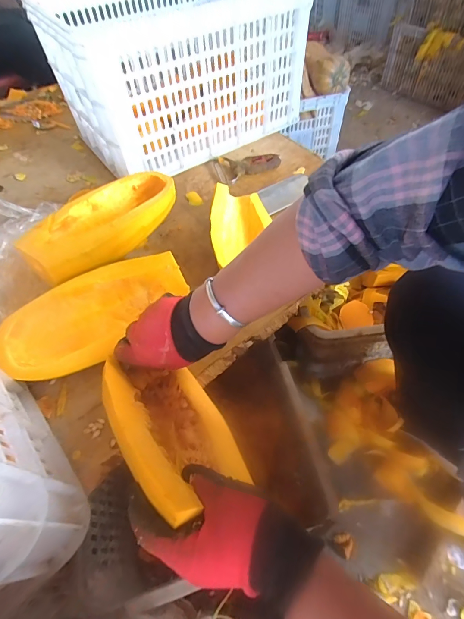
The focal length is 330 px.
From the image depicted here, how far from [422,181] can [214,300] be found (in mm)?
216

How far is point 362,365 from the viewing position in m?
0.74

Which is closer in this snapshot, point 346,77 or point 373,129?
point 346,77

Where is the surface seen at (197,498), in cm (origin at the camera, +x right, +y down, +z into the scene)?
(-2.9, 16.0, 29.9)

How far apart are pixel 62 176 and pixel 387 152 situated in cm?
78.3

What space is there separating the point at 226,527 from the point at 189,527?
0.03 meters

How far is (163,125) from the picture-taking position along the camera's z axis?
2.174 ft

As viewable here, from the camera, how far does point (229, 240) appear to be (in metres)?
0.58

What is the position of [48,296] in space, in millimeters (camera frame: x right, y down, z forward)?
(-272, -22, 512)

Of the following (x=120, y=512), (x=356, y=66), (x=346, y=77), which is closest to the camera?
(x=120, y=512)

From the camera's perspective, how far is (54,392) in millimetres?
499

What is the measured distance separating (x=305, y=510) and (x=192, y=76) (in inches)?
33.11

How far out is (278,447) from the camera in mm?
655

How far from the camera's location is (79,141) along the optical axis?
85.1 centimetres

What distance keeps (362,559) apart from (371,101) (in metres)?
1.90

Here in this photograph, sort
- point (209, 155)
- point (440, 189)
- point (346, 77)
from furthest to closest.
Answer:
point (346, 77), point (209, 155), point (440, 189)

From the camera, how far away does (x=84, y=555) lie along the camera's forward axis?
1.568 feet

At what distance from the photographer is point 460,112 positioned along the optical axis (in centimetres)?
18.3

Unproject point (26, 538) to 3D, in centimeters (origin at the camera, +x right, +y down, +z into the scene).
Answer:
(-17.2, 19.1, 30.4)

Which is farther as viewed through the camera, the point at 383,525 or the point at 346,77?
the point at 346,77

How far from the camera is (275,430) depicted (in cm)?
66.3

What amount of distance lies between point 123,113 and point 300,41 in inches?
17.13

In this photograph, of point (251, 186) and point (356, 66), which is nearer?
point (251, 186)
